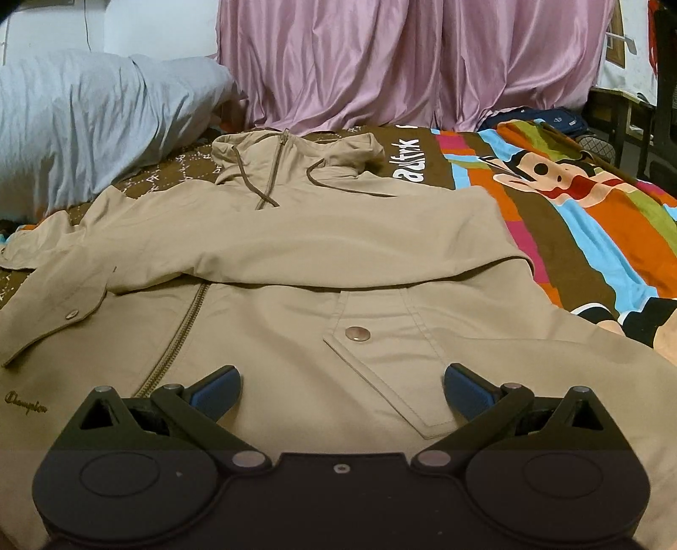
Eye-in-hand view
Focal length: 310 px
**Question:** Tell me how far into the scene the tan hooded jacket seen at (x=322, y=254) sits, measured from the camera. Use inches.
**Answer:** Depth: 10.3 inches.

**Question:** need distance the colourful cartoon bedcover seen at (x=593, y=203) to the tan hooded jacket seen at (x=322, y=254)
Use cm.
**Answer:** I get 46.5 centimeters.

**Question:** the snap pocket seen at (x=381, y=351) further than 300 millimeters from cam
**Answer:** no

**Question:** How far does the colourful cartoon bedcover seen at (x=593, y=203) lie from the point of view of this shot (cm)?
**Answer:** Close to 38.6 centimeters.

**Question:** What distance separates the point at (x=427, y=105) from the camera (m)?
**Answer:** Estimated at 1.013 meters.

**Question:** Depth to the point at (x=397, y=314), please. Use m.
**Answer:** Close to 0.199 meters.

